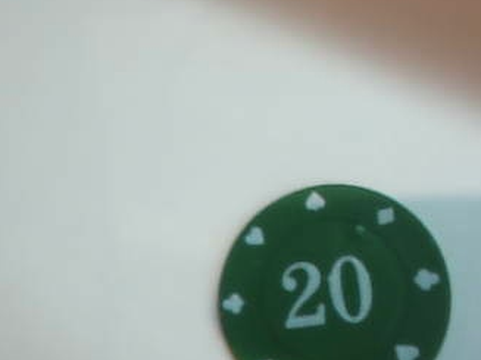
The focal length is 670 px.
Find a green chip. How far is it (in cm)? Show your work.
Pixel: (334, 290)
Edge pixels: (219, 299), (449, 299)
Apparent size = 449 - 219 = 230 px
Real size ≈ 3.8 cm
Depth = focal length * real size / apparent size = 670 * 3.8 / 230 = 11.1 cm
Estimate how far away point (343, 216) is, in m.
0.116
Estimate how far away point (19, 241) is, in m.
0.138
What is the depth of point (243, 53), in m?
0.134
